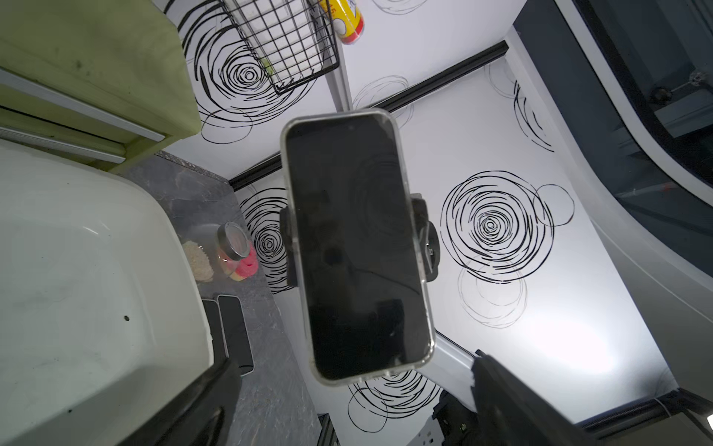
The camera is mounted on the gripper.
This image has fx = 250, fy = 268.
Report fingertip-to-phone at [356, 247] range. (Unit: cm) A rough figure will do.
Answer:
7 cm
